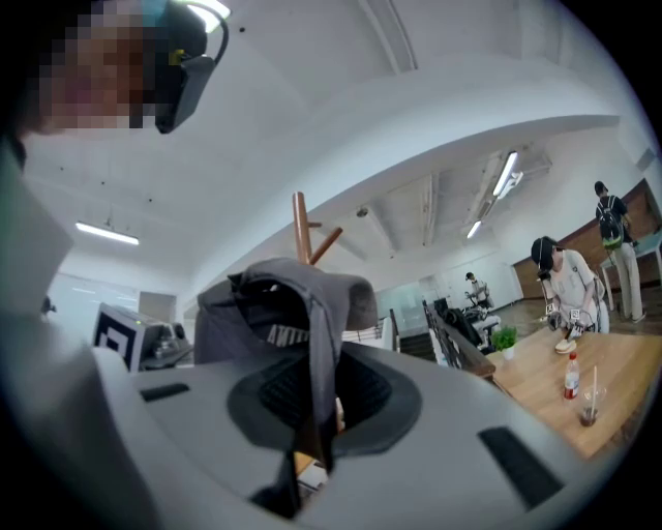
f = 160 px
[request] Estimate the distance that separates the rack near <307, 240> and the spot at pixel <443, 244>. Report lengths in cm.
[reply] around 690.1 centimetres
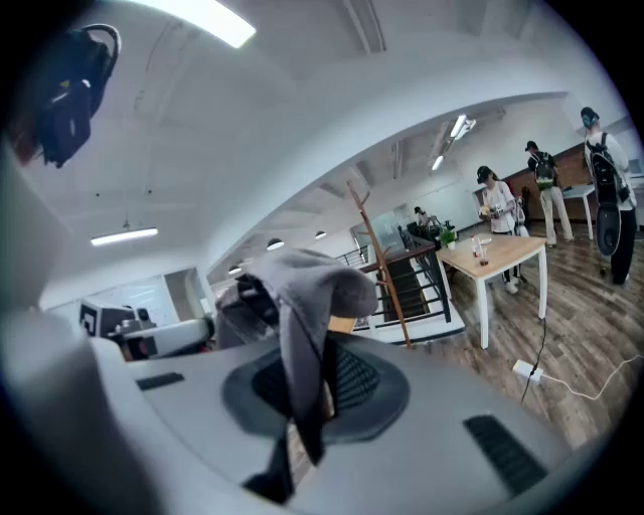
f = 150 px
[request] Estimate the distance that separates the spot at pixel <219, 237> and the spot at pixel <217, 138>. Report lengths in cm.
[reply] around 204.9 centimetres
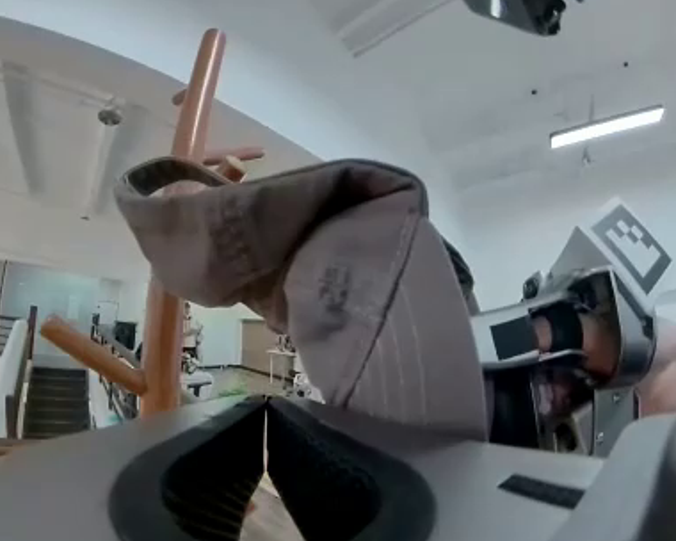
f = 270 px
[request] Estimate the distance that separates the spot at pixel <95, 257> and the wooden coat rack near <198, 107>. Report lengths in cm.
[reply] around 667.3 centimetres
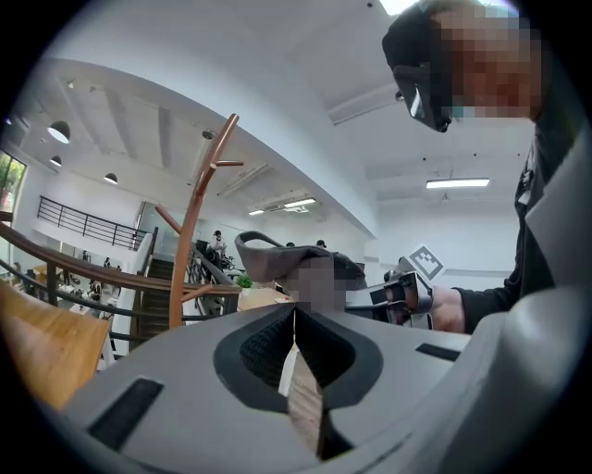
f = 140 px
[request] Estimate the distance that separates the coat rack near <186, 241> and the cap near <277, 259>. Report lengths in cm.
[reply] around 27.9 centimetres
